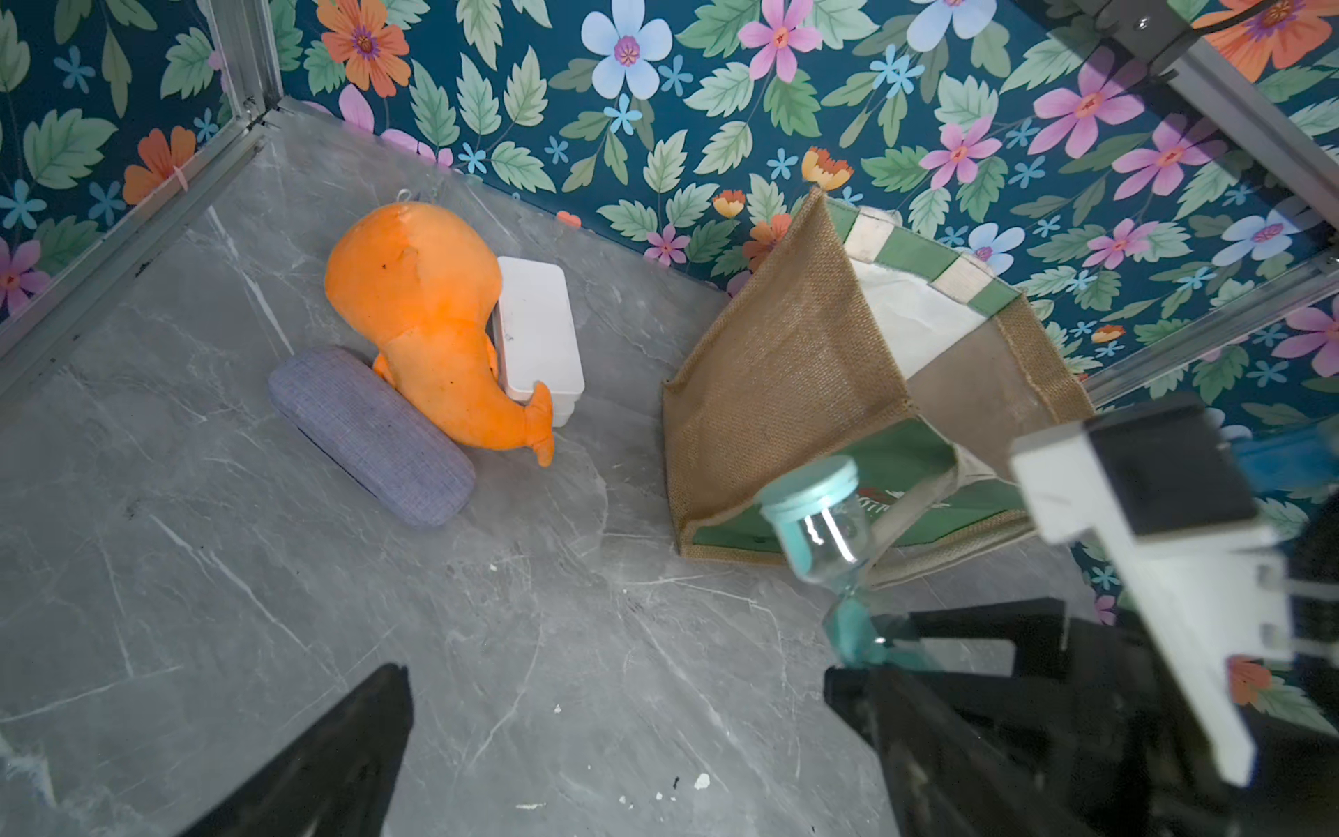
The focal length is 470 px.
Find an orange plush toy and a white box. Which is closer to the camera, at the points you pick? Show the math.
Orange plush toy: pixel (411, 271), depth ≈ 33.9 cm
White box: pixel (532, 315), depth ≈ 41.1 cm
Depths: 33.9 < 41.1
Closer to the camera: orange plush toy
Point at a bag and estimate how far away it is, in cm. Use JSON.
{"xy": [959, 379], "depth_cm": 45.4}
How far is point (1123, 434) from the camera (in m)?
0.132
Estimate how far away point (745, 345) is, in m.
0.360
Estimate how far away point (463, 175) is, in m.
0.545
